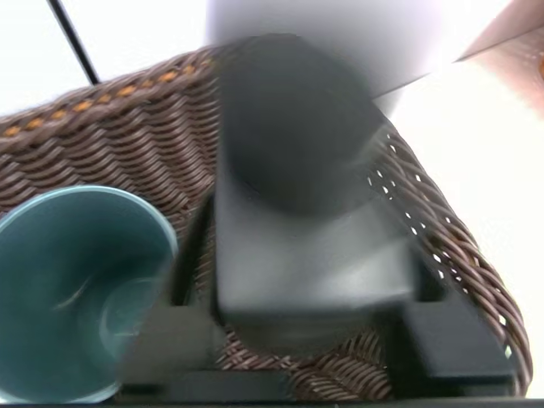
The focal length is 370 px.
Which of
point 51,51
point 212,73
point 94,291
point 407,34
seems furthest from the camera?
point 407,34

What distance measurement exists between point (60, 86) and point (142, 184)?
69 millimetres

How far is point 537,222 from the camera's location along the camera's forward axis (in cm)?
27.6

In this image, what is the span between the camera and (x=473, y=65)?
0.342m

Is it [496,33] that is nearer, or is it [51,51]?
[51,51]

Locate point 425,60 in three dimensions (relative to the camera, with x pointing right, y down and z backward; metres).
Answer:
(0.128, -0.119, -0.308)

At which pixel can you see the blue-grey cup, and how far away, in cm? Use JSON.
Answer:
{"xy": [62, 289], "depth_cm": 17.7}

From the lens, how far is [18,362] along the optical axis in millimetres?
121

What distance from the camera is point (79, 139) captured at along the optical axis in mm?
164

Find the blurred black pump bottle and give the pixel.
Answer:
(306,169)

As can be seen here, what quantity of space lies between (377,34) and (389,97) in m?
0.084

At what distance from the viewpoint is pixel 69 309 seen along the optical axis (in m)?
0.185

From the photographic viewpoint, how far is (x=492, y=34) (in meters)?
0.330

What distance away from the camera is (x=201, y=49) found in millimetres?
178

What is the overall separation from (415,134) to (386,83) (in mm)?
49

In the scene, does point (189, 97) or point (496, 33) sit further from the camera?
point (496, 33)

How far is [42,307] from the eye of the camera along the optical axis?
0.514ft

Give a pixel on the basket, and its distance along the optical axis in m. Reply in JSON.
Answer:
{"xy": [67, 136], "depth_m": 0.161}

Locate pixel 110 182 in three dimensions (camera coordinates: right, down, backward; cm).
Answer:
(-8.9, -1.2, -19.7)
